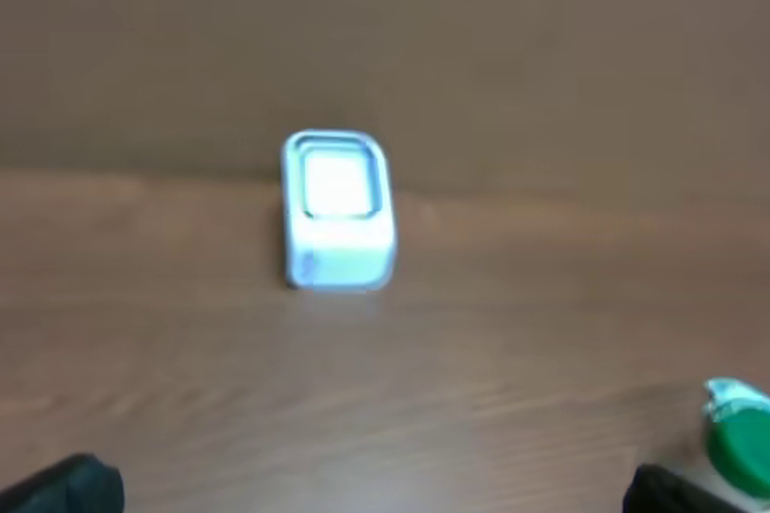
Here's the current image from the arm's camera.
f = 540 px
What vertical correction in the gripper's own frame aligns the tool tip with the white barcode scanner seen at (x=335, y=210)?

64 mm down

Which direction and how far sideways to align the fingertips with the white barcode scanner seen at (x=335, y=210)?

29 mm left

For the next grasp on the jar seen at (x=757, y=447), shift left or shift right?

right

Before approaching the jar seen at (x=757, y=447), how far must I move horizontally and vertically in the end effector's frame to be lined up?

265 mm right / 178 mm down

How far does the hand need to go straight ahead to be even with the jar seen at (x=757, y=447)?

~209 mm

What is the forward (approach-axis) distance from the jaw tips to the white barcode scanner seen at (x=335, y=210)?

~380 mm

